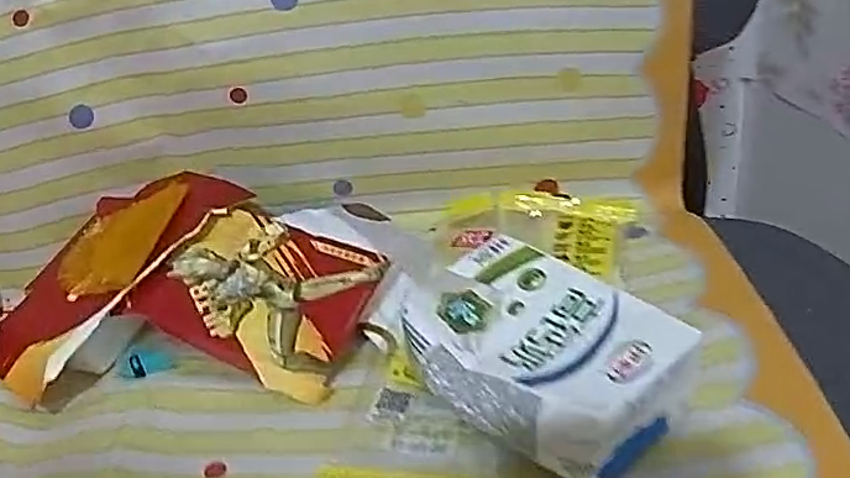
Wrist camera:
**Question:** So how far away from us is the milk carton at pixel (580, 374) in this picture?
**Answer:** Roughly 0.264 m from the viewpoint.

